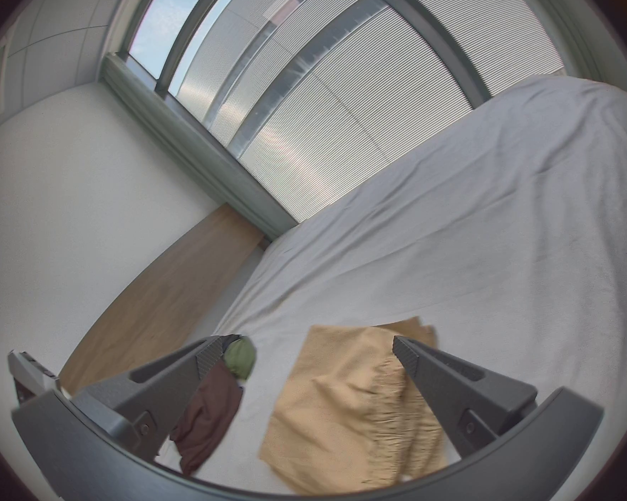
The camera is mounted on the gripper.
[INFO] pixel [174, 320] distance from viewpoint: 74.7 cm.
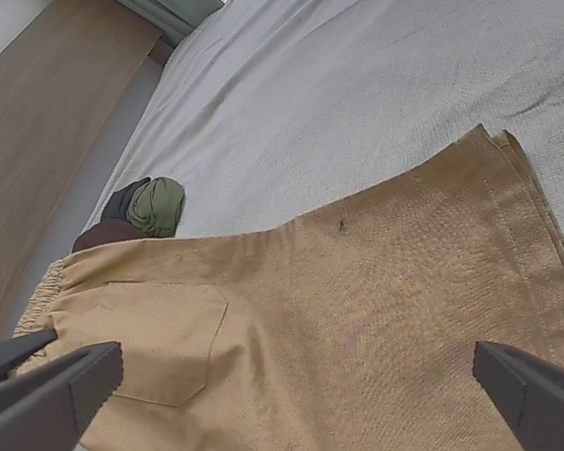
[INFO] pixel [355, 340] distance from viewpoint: 25.3 cm.
